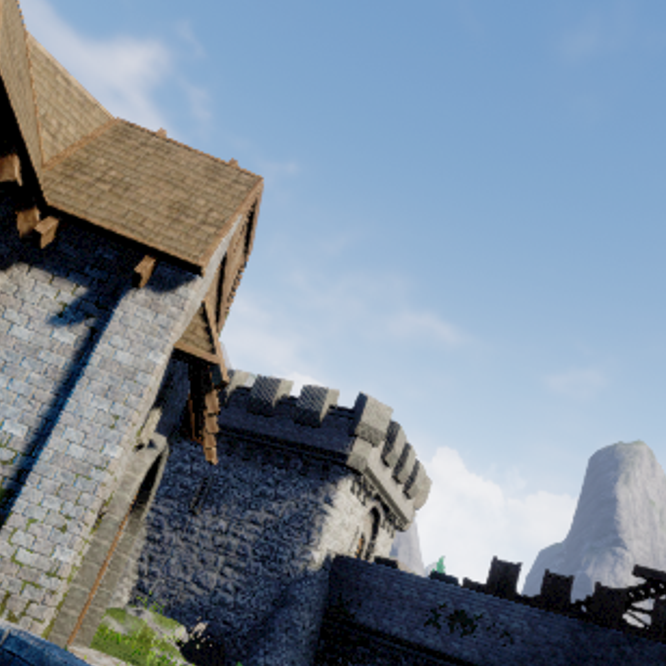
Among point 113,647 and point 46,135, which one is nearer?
point 46,135

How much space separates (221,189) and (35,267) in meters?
3.68

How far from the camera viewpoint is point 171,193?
38.9ft

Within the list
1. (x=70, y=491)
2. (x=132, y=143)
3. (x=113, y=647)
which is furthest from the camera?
(x=113, y=647)

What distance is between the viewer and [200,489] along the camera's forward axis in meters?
31.8

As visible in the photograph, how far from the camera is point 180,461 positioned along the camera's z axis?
3300 centimetres

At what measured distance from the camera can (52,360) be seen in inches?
392

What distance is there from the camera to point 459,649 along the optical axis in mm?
25674

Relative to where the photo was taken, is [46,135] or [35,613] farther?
[46,135]

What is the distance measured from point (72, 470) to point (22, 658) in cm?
313

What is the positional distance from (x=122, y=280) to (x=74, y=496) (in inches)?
132

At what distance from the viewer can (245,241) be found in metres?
15.1

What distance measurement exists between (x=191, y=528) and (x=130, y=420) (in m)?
23.0

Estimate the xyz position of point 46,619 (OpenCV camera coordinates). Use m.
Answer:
(-3.78, 3.78, 8.74)

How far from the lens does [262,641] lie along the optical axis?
27201 mm

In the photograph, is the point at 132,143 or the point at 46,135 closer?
the point at 46,135

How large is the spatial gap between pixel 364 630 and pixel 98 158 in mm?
22606

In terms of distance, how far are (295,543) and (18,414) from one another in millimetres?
21382

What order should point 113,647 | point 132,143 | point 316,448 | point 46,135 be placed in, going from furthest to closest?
point 316,448
point 113,647
point 132,143
point 46,135

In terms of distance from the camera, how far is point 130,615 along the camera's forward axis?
61.1 ft

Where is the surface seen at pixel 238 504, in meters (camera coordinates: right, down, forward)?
(-4.36, 7.91, 30.92)

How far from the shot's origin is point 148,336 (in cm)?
1014

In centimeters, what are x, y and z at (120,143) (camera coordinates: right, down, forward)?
(-388, -337, 1260)
